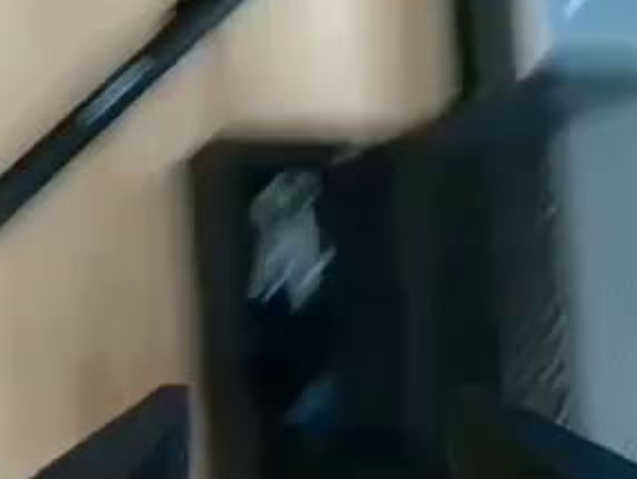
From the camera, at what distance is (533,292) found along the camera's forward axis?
0.555 ft

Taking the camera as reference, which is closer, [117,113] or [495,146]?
[495,146]

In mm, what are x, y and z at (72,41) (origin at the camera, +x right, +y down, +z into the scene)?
(-72, -57, 209)

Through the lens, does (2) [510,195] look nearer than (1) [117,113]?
Yes

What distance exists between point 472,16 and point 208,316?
0.467 ft

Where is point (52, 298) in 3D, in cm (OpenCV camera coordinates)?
(-7.6, 1.7, 19.9)

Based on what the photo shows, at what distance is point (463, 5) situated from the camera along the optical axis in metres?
0.272

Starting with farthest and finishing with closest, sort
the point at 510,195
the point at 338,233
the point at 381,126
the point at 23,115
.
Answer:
the point at 381,126
the point at 338,233
the point at 23,115
the point at 510,195

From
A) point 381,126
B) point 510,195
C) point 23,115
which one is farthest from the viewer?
point 381,126

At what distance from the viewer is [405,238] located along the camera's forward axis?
0.205 m

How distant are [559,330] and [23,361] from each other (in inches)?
5.50

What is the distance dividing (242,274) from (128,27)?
0.267 feet

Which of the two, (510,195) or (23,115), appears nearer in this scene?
(510,195)

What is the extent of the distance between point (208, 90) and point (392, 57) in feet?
0.233

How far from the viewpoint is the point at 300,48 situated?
24.5 cm

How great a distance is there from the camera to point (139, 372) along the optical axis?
20.9cm

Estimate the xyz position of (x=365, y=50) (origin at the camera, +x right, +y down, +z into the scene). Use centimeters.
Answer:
(1.5, -6.5, 25.7)

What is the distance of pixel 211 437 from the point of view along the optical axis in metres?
0.218

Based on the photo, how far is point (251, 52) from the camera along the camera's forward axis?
23.6 cm

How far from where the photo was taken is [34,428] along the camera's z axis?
0.635 feet

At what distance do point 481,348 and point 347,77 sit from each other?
11.2 centimetres

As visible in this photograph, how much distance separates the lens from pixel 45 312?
198 mm

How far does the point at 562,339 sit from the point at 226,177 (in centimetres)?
10.7
